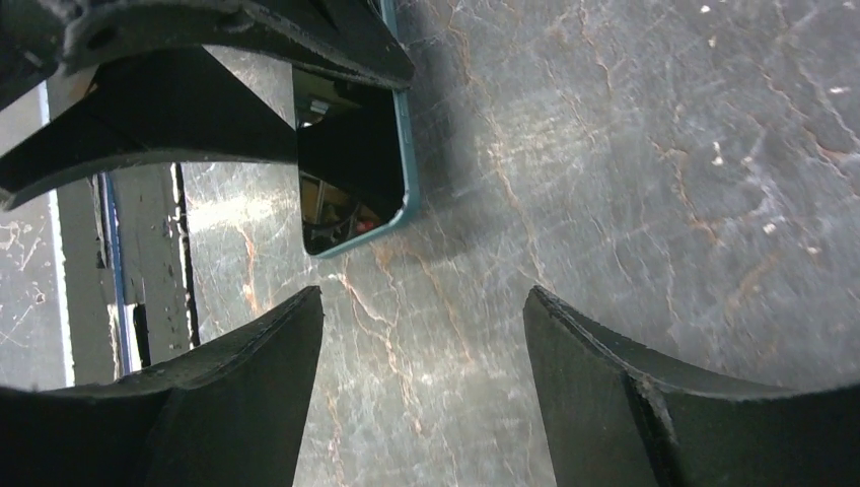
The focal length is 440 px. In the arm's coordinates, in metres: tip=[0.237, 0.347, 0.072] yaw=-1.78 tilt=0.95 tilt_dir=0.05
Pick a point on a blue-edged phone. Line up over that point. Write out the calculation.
Blue-edged phone: at (353, 131)
Where the gripper would land: (468, 282)
Offset right in the picture ≈ -0.042 m
Offset up in the picture ≈ 0.067 m
Picture right, in the arm's axes = (cos(yaw), sin(yaw)) = (cos(-1.78), sin(-1.78)) = (-0.208, -0.978)
Picture up, in the arm's axes = (-sin(yaw), cos(yaw)) = (0.978, -0.208)
Move = offset right × picture right + offset up × picture up = -0.042 × (-0.208, -0.978) + 0.067 × (0.978, -0.208) = (0.074, 0.027) m
Target = tip + move = (0.237, 0.347) + (0.074, 0.027) = (0.311, 0.374) m
Length of the move = √(0.074² + 0.027²) = 0.079 m
Already lined up (within 0.02 m)? 0.079 ≥ 0.02, so no
